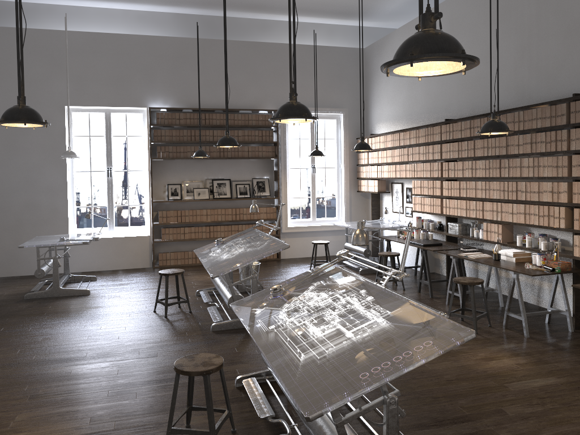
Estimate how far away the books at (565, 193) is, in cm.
537.6
